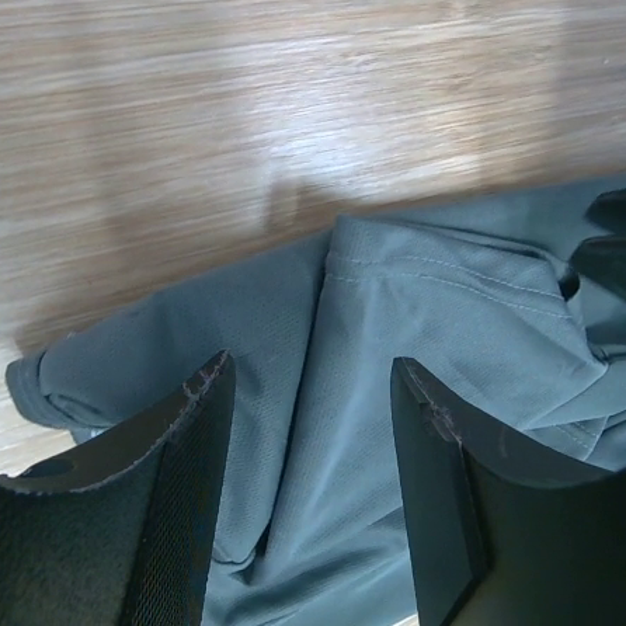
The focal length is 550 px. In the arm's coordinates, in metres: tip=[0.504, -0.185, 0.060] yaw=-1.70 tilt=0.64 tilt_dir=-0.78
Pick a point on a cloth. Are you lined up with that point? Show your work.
Cloth: pixel (465, 288)
Spot straight below the gripper: (291, 333)
Gap right in the picture ≈ 0.066 m
Gap up in the picture ≈ 0.003 m
Picture right, in the arm's axes = (cos(yaw), sin(yaw)) = (cos(-1.70), sin(-1.70)) = (-0.129, -0.992)
Picture up, in the arm's axes = (-sin(yaw), cos(yaw)) = (0.992, -0.129)
Move = gap right × picture right + gap up × picture up = 0.066 × (-0.129, -0.992) + 0.003 × (0.992, -0.129) = (-0.006, -0.066) m
New position = tip + move = (0.504, -0.185) + (-0.006, -0.066) = (0.498, -0.251) m
Length of the move = √((-0.006)² + (-0.066)²) = 0.066 m
Lined up (within 0.02 m)? 0.066 ≥ 0.02, so no
